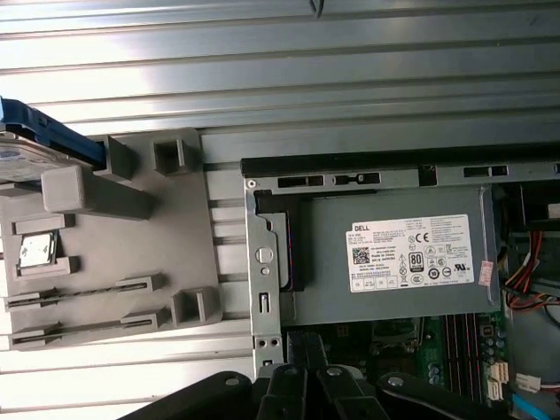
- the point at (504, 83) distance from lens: 38.4 cm.
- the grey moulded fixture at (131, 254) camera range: 36.3 cm.
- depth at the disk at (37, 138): 24.0 cm.
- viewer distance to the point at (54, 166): 30.2 cm.
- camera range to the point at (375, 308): 21.3 cm.
